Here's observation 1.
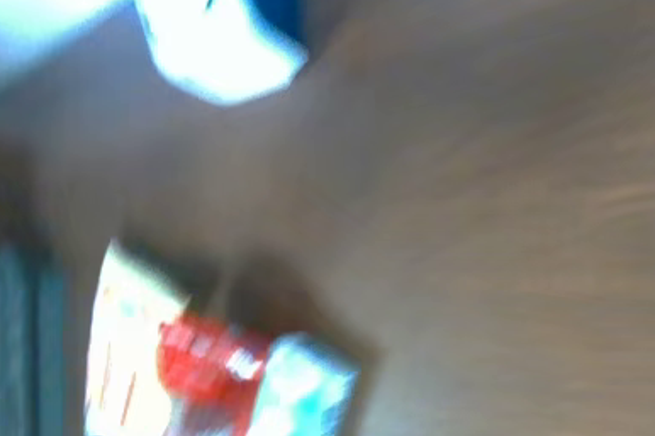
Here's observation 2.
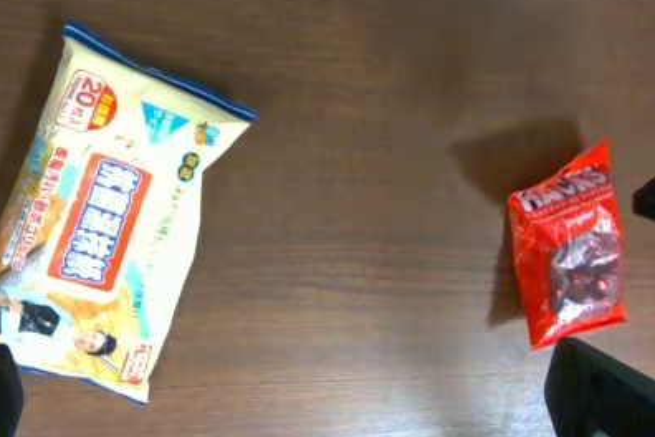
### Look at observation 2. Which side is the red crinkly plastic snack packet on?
right

